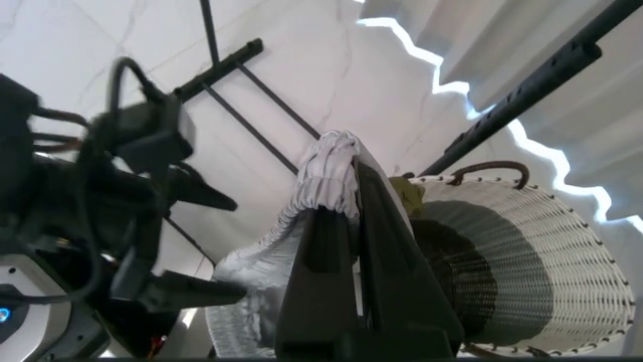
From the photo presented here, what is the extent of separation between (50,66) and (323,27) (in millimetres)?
957

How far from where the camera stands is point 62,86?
1.022m

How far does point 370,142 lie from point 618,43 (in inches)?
28.78

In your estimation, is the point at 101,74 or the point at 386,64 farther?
the point at 386,64

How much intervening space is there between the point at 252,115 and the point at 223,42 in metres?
0.324

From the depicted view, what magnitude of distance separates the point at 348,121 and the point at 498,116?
71.0 centimetres

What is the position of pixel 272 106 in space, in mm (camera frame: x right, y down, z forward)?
(-165, -265, 1132)

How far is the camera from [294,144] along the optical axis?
1096 mm

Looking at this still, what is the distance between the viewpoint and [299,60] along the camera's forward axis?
122.4 centimetres

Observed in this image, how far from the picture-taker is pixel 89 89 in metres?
1.036

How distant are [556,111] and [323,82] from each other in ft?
2.676

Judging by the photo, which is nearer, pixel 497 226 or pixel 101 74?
pixel 497 226

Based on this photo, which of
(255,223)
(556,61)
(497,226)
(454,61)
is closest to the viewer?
(556,61)

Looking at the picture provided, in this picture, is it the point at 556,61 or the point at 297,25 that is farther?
the point at 297,25

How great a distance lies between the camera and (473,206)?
0.748 metres

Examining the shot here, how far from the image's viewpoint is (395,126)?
1.195m

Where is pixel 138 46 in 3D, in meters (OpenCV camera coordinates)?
(-0.635, -0.473, 1.122)

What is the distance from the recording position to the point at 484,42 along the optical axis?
3.581 feet

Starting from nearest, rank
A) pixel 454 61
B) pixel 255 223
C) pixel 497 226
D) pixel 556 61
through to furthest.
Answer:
pixel 556 61, pixel 497 226, pixel 255 223, pixel 454 61

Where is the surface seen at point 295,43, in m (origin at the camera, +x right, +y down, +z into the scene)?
(-0.094, -0.534, 1.251)

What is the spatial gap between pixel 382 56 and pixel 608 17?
1.016 metres

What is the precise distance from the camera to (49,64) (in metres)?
1.040

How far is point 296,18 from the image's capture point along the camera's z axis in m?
1.298
